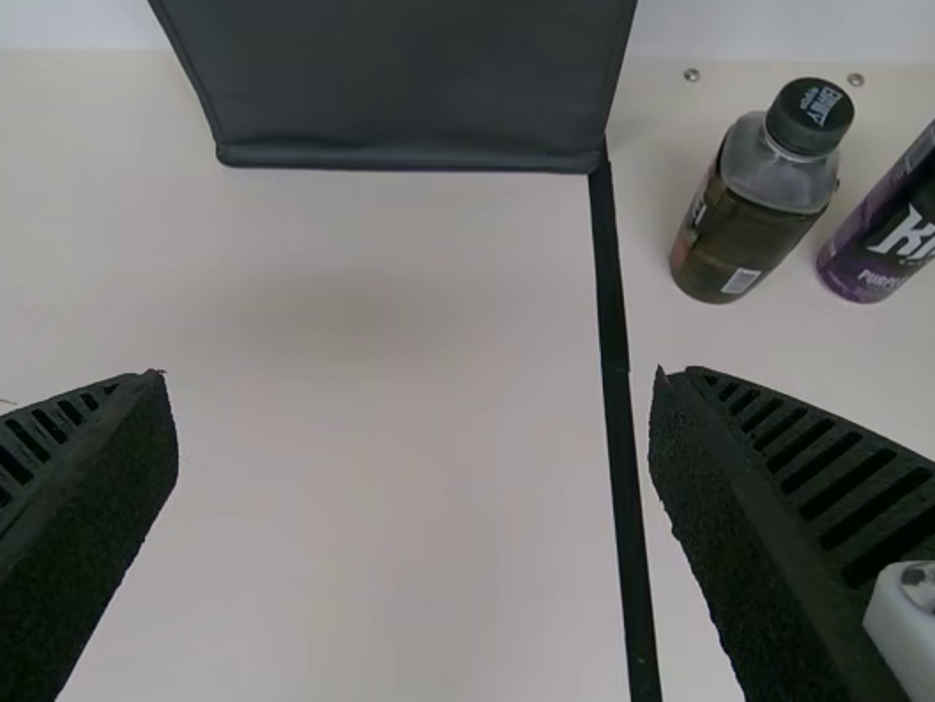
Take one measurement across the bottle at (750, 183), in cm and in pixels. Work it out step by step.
Real size ≈ 6.5 cm
Opposite edges: (713, 165), (817, 217)
Size in pixels = √((817 - 713)² + (217 - 165)²) = 116 px
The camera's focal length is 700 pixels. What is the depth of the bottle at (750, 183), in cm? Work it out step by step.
Distance from the camera = focal length · real size / size in pixels = 700 · 6.5 / 116 = 39.2 cm
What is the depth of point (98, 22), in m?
0.57
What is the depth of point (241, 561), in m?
0.42
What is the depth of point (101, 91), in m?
0.57
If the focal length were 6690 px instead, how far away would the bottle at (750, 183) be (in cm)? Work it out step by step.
Distance from the camera = focal length · real size / size in pixels = 6690 · 6.5 / 116 = 374.9 cm
